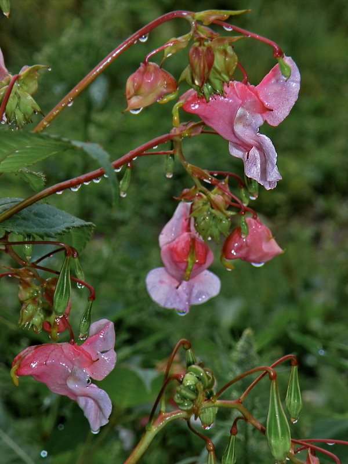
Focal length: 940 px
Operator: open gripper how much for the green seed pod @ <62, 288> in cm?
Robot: 0.5 cm
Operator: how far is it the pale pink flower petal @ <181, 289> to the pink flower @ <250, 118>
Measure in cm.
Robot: 8.3 cm
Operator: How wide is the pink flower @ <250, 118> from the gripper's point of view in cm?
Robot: 3.4 cm
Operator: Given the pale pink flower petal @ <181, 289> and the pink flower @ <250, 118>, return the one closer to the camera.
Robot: the pink flower
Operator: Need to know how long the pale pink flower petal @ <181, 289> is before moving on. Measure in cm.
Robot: 2.9 cm
